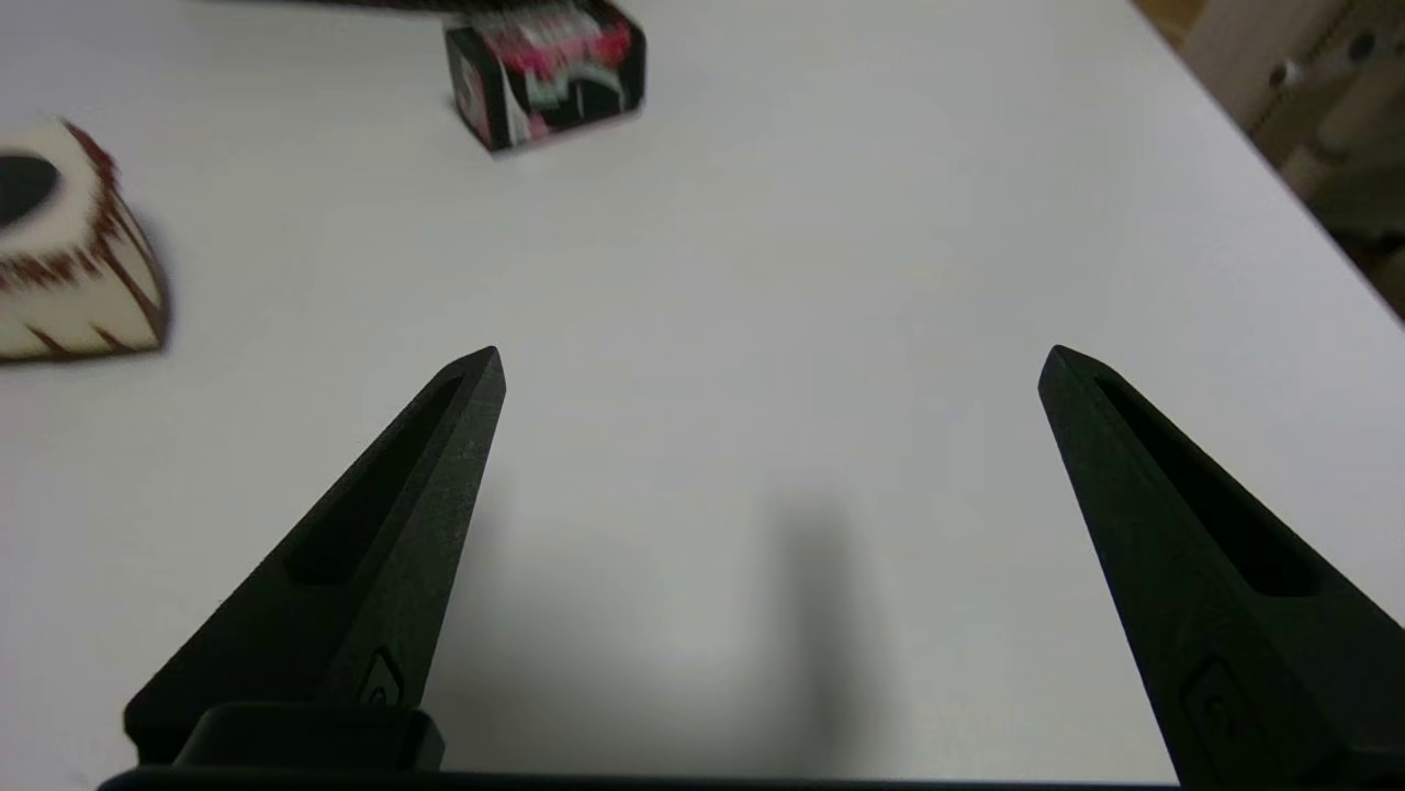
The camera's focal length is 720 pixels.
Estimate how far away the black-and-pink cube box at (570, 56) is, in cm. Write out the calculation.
Actual size: about 8.4 cm
Edges: (453, 86), (645, 38)
Size in the image = sqrt((645 - 453)^2 + (86 - 38)^2) = 198 px
Depth = focal length * actual size / size in the image = 720 * 8.4 / 198 = 30.5 cm
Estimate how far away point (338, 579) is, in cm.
8.3
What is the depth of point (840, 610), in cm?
20.1
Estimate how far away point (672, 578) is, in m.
0.202
